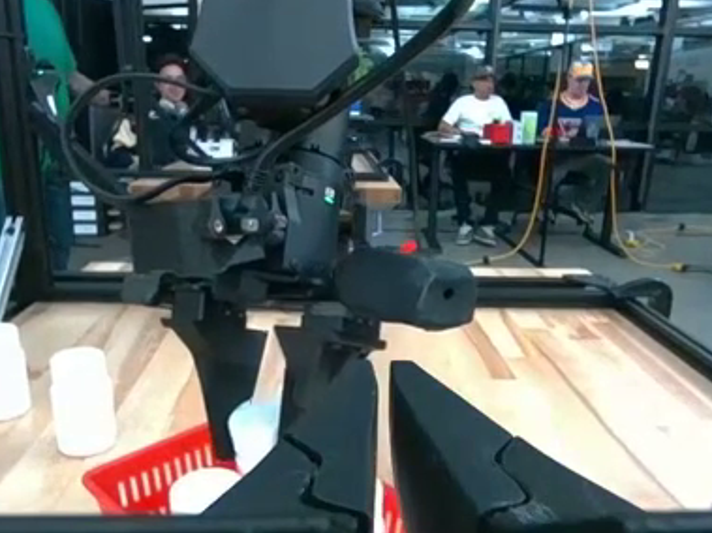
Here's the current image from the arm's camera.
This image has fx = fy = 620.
Question: In 3D, how far are the fingertips from the basket near (128, 483)? (in cm)
Answer: approximately 27.4 cm

